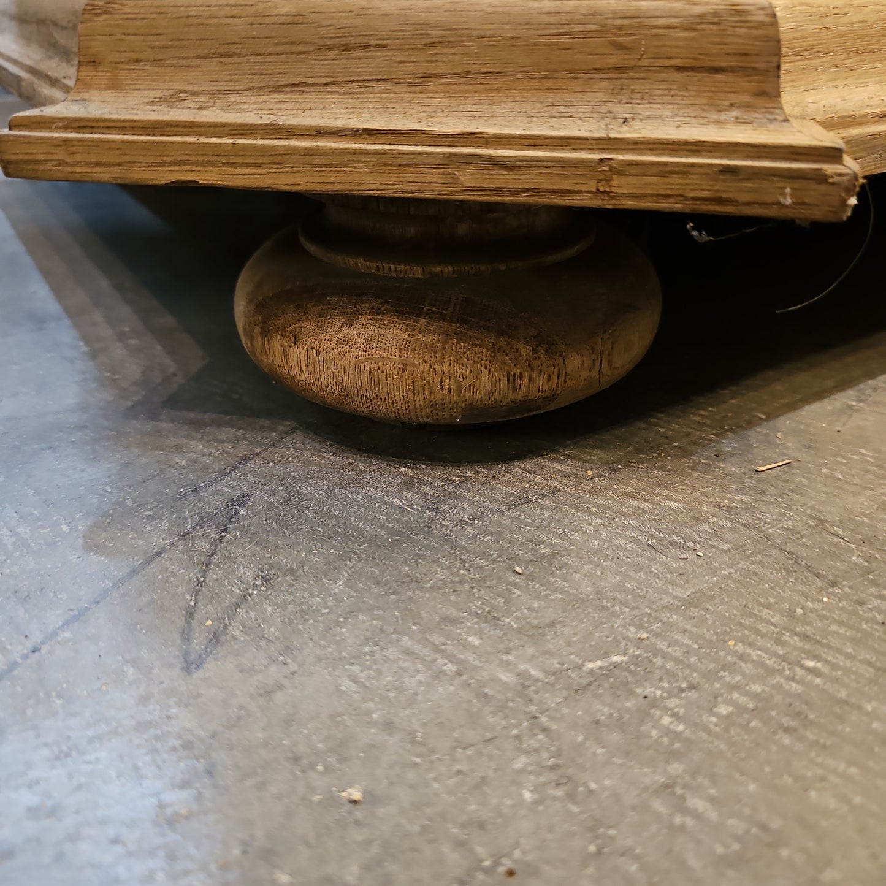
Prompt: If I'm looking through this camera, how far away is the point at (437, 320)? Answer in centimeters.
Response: Close to 32.2 cm.

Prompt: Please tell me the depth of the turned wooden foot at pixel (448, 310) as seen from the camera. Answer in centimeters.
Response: Roughly 32.4 cm from the viewpoint.

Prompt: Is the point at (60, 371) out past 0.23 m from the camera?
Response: Yes.

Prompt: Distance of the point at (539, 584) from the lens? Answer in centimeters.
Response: Roughly 29.2 cm.

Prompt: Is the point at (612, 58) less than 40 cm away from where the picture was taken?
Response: Yes.

